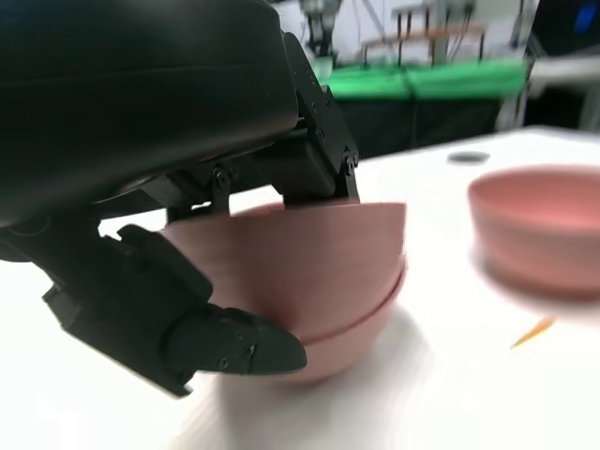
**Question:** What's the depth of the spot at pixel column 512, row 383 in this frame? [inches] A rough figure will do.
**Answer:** ~7 in

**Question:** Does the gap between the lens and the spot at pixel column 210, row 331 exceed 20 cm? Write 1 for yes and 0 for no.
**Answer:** 0

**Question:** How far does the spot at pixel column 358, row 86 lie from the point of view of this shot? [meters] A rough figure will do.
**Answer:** ~0.91 m

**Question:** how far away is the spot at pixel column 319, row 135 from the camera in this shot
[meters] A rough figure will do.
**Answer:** ~0.12 m

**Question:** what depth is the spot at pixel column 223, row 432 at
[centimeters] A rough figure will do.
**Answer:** ~18 cm

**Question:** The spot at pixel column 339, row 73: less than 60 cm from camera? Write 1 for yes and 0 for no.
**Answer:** 0

